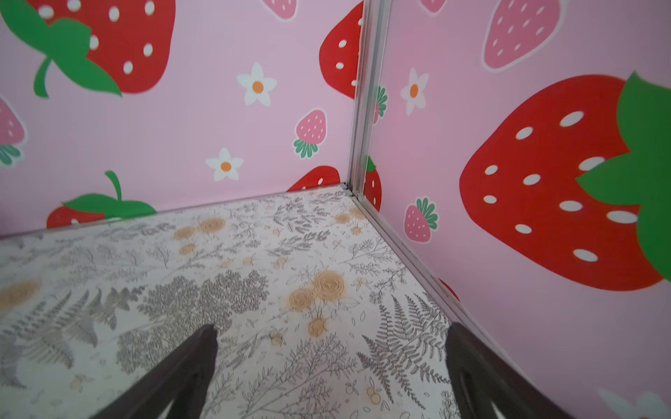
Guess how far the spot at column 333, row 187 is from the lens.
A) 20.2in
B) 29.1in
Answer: A) 20.2in
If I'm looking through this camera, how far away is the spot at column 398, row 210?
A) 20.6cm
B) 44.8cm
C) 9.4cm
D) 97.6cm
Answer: B) 44.8cm
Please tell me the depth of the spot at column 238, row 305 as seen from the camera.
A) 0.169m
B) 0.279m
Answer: B) 0.279m
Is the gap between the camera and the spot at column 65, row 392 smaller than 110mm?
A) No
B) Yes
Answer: A) No
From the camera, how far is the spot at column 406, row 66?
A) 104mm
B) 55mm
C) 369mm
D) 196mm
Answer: C) 369mm
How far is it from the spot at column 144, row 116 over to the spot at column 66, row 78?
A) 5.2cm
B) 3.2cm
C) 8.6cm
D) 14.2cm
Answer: C) 8.6cm
